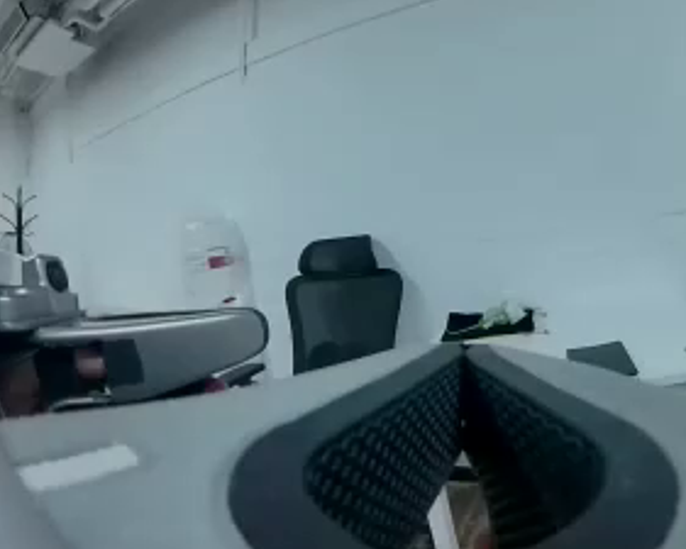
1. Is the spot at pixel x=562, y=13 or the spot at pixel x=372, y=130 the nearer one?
spot at pixel x=562, y=13
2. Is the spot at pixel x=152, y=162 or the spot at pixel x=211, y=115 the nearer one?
spot at pixel x=211, y=115
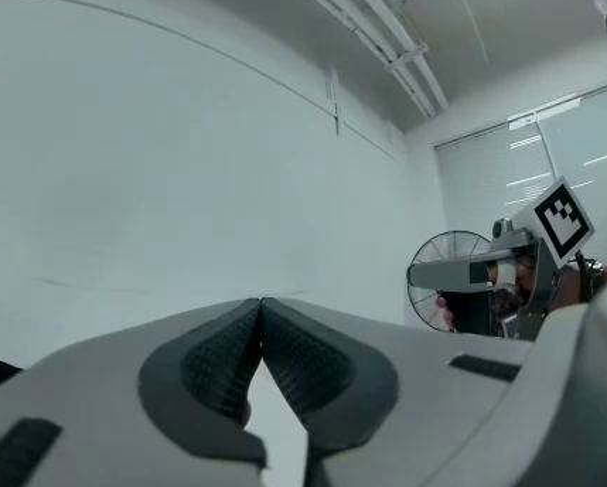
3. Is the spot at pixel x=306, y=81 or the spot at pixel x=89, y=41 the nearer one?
spot at pixel x=89, y=41
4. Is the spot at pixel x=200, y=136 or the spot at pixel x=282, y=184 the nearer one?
spot at pixel x=200, y=136
